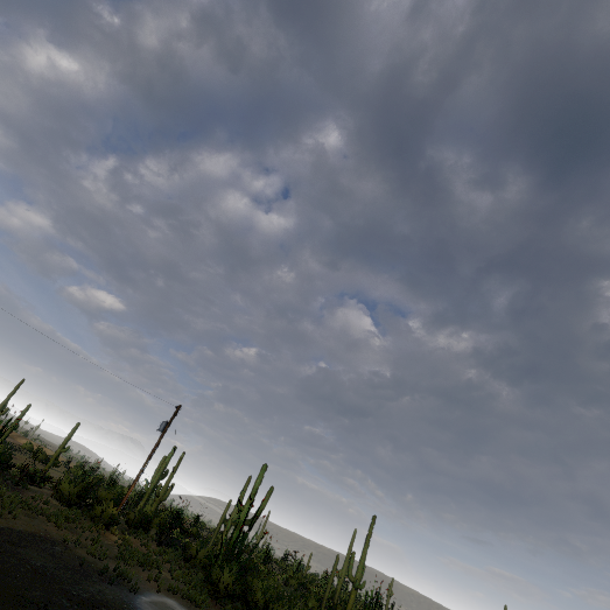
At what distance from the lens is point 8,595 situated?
23.8 ft

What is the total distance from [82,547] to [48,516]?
2521mm

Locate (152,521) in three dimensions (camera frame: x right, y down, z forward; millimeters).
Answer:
(-10784, 15334, 24907)

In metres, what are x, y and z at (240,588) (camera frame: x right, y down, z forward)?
(-3.22, 14.08, 17.55)

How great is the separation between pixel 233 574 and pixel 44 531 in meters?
9.07

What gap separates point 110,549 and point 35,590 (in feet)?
33.6

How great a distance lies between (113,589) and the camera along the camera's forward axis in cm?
1133

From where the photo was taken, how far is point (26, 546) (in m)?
11.2

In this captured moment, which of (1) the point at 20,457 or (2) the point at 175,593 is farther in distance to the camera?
(1) the point at 20,457

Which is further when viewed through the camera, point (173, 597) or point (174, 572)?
point (174, 572)

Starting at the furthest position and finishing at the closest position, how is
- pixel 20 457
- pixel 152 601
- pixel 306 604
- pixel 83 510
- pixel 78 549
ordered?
pixel 20 457 > pixel 306 604 > pixel 83 510 > pixel 78 549 > pixel 152 601

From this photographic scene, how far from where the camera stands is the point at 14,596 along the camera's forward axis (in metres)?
7.35

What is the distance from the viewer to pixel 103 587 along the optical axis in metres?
11.0

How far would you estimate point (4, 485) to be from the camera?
673 inches

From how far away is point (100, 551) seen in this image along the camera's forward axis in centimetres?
1448

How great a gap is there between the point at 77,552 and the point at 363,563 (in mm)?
30965

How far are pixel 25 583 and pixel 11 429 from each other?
37.6 m

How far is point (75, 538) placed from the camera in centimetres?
1558

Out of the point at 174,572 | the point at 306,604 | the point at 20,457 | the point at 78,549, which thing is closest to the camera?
the point at 78,549

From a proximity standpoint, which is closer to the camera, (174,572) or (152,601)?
(152,601)

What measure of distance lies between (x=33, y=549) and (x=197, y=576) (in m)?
10.1

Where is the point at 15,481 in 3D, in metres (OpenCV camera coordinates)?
(-16.40, 10.05, 19.85)

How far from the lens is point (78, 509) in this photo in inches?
819
